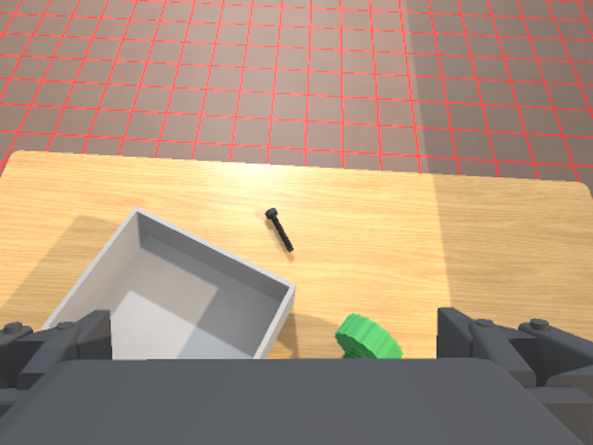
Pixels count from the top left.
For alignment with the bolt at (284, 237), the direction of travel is right.
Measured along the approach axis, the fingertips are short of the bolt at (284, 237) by 26 centimeters.
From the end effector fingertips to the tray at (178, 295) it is 25 centimeters.
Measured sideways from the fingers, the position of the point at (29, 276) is 21 centimeters left.
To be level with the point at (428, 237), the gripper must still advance 27 centimeters.
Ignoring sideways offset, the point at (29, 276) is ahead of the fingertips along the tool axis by 24 centimeters.
